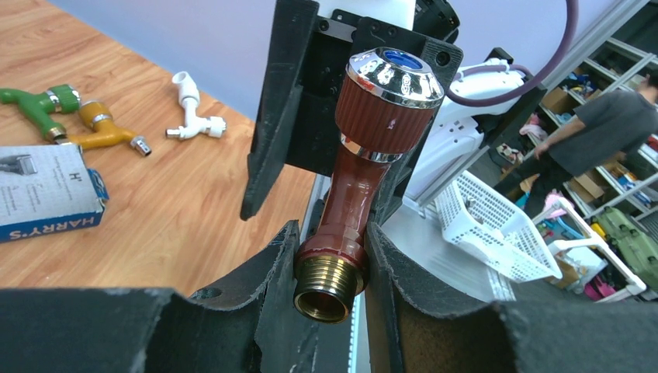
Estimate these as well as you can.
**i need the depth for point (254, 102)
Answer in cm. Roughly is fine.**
78

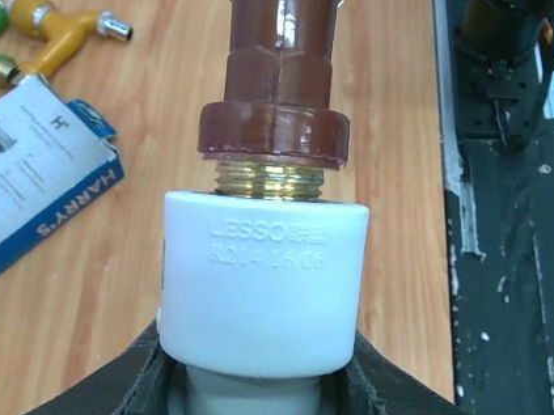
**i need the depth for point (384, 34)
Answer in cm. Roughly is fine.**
53

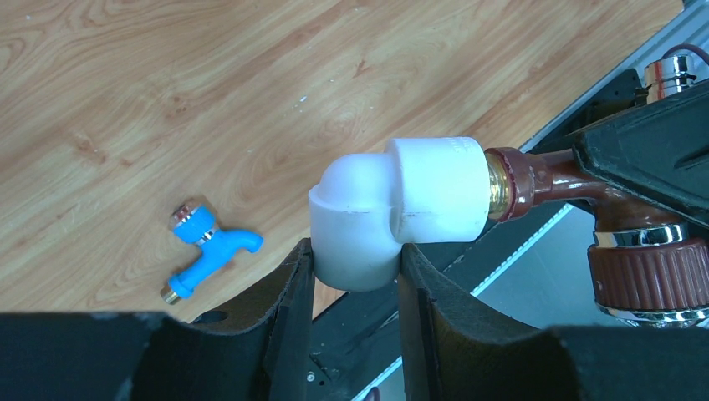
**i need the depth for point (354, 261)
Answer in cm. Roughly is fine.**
12

